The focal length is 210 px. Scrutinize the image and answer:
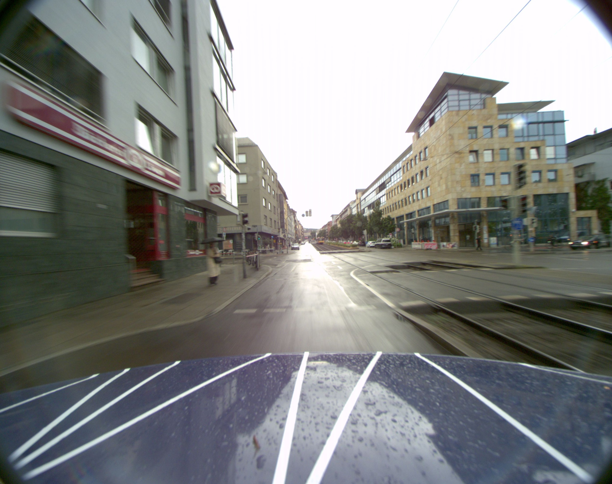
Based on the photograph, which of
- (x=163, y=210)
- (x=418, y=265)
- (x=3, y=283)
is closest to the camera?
(x=3, y=283)

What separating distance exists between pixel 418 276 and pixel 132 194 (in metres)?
12.1

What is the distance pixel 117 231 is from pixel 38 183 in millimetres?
2144

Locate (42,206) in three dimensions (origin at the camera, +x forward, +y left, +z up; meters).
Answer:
(5.09, 6.26, 0.90)

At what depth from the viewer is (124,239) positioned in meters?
7.44

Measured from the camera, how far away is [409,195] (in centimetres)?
4266

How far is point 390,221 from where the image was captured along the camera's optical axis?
4397 centimetres

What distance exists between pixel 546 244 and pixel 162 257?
126 ft

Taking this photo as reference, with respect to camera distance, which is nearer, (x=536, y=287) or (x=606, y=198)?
(x=536, y=287)

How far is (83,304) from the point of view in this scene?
18.6 feet

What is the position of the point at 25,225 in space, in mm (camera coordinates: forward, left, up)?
(4849, 6359, 434)

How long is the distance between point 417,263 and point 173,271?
13934 millimetres

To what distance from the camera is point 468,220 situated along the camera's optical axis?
1179 inches

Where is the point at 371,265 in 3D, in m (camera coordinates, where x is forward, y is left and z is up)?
(14.51, -4.33, -1.39)

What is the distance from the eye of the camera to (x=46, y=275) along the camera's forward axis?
4.98 metres

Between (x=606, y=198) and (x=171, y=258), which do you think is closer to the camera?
(x=171, y=258)

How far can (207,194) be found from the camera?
11566mm

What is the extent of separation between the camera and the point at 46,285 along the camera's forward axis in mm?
4861

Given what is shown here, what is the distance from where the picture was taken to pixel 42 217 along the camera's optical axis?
16.7 feet

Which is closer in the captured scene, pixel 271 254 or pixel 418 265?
pixel 418 265

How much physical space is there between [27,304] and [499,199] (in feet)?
138

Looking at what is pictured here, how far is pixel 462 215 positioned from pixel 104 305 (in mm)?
36927

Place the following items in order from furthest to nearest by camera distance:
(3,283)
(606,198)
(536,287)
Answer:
1. (606,198)
2. (536,287)
3. (3,283)
